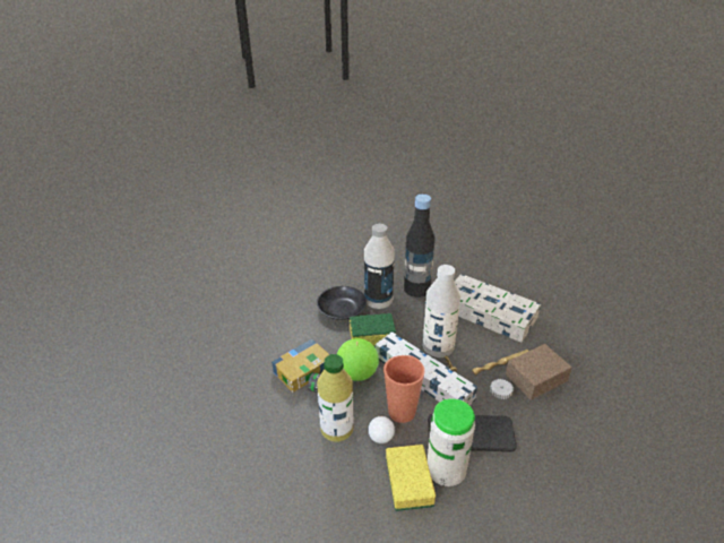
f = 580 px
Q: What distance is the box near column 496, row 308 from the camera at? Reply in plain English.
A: The depth is 1.166 meters.
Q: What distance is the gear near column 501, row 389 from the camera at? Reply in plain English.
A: The depth is 1.037 meters.
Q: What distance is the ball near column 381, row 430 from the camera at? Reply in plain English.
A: The depth is 0.933 meters.
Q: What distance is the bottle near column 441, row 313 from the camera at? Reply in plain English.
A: The depth is 1.045 meters.
